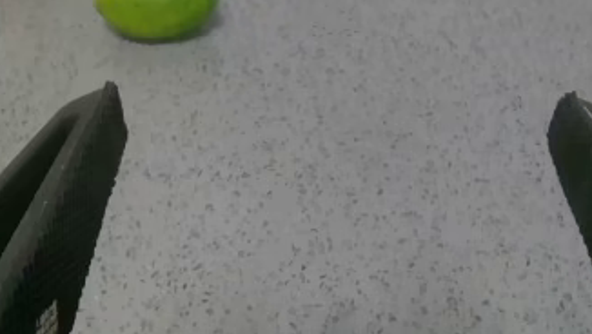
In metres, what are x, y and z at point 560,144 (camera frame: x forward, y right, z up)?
(0.121, 0.054, 0.005)

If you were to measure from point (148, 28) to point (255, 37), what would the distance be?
0.077m

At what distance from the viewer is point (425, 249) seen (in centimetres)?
30.9

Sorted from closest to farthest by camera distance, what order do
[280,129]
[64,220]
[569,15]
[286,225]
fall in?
[64,220] → [286,225] → [280,129] → [569,15]

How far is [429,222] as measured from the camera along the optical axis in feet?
1.053

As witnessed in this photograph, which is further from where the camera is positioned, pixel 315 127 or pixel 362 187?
pixel 315 127

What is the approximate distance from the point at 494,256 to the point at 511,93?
0.135 metres

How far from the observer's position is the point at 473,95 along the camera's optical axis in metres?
0.391

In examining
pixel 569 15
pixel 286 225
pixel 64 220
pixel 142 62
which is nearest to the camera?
pixel 64 220

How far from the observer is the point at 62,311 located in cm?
9.3

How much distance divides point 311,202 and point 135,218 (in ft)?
0.316

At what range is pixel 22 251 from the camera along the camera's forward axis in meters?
0.081

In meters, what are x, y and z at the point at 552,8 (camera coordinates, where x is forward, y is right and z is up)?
(0.464, 0.205, 0.127)

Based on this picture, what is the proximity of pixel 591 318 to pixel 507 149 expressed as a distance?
0.112 meters

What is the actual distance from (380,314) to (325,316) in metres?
0.026

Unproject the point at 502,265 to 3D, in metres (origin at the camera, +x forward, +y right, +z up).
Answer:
(0.303, 0.105, -0.050)

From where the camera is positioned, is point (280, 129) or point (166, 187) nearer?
point (166, 187)

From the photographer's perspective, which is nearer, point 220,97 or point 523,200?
point 523,200

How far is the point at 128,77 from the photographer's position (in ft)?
1.311

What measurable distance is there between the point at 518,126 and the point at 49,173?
0.332 metres

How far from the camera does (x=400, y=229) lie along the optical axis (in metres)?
0.318

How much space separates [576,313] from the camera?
0.940ft

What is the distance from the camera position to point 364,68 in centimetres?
40.9
